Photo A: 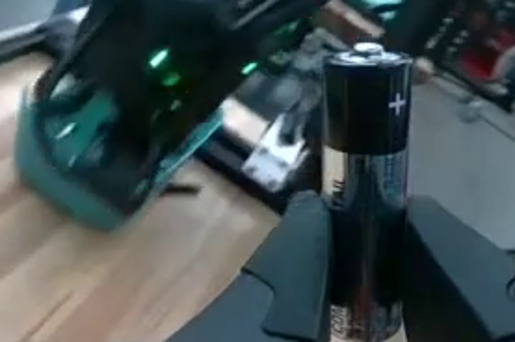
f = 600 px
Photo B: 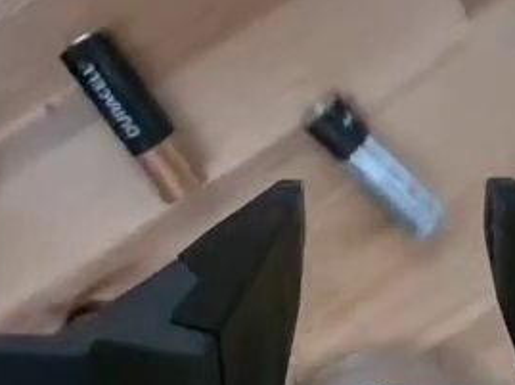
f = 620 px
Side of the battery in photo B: left.
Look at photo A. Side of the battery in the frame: right.
